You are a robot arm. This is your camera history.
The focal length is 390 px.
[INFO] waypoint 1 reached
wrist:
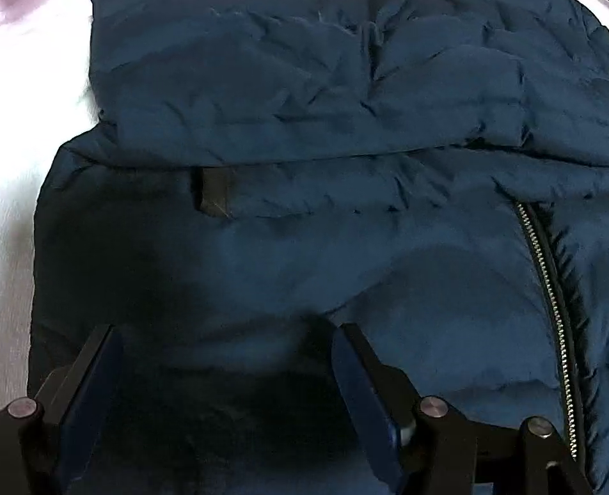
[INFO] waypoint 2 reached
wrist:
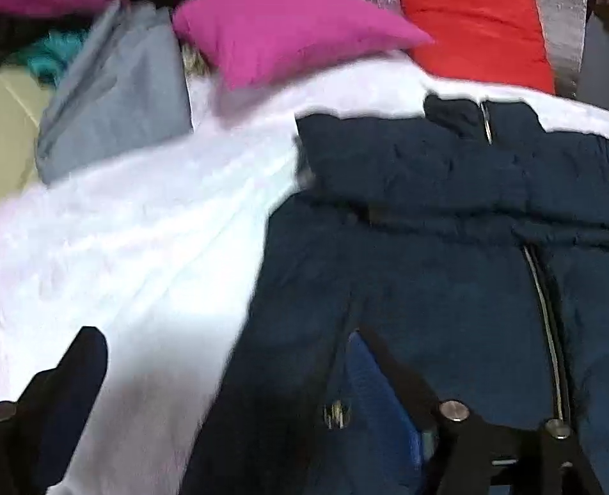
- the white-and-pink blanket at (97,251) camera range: 36.4 centimetres.
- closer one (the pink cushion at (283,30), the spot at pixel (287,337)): The spot at pixel (287,337).
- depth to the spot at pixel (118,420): 22.8 centimetres.
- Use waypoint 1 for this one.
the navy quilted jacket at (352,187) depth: 17.6 centimetres.
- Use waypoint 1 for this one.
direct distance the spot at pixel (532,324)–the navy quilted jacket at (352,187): 10.7 centimetres.
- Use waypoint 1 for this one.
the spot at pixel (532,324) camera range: 15.6 centimetres.
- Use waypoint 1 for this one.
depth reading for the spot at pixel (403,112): 17.4 centimetres.
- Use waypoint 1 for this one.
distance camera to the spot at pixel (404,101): 17.2 centimetres.
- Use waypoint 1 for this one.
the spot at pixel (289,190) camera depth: 17.0 centimetres.
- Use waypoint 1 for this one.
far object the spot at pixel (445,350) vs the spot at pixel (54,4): The spot at pixel (54,4).
